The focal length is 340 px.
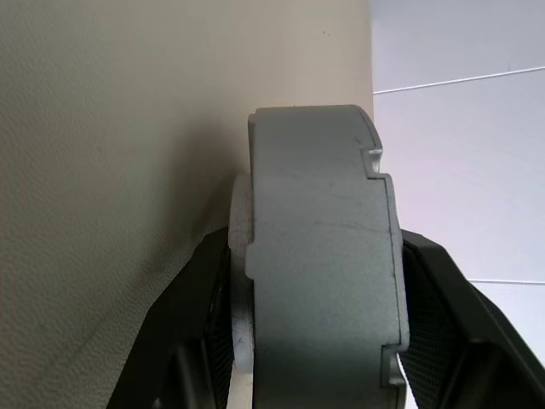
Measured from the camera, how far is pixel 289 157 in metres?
0.07

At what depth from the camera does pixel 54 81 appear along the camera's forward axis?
7.4 cm

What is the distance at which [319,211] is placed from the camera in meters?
0.07

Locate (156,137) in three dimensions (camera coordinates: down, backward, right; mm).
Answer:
(-20, -95, -33)

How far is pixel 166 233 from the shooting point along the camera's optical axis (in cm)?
9.4

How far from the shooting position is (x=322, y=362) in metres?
0.06

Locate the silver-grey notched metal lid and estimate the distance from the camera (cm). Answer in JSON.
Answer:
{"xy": [323, 256], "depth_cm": 6.6}

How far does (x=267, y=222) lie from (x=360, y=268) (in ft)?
0.07

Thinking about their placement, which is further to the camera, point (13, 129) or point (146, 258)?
point (146, 258)

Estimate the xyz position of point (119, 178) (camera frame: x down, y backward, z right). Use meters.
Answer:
(-0.007, -0.083, -0.039)

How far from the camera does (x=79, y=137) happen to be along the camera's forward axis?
7.7cm

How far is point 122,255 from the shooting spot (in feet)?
0.27

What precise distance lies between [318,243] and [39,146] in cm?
6.2

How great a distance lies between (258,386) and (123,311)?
0.04m

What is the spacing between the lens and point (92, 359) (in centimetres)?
7.3

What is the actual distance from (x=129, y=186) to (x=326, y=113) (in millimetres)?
54
